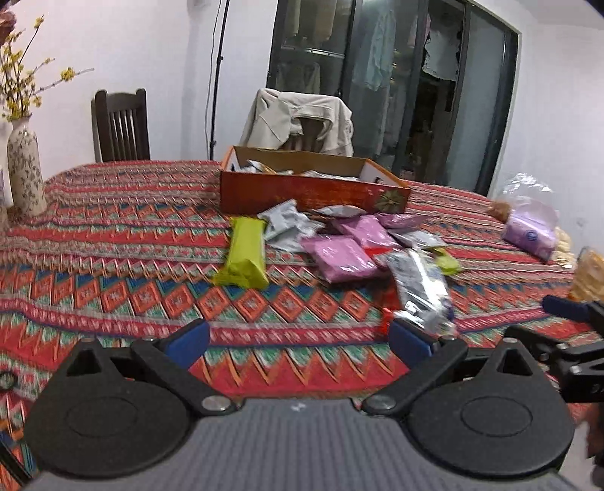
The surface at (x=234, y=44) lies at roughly 1501 mm from the camera.
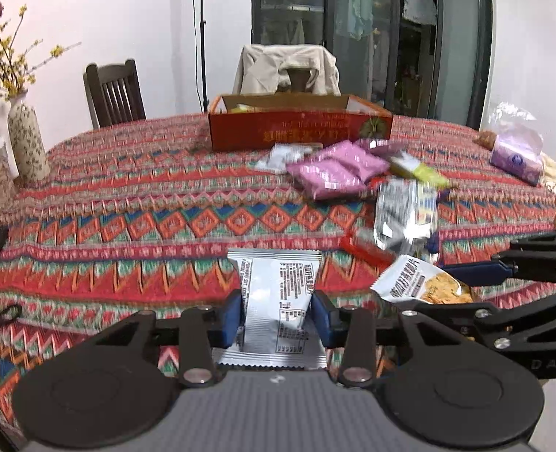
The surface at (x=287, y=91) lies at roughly 1296 mm from the camera.
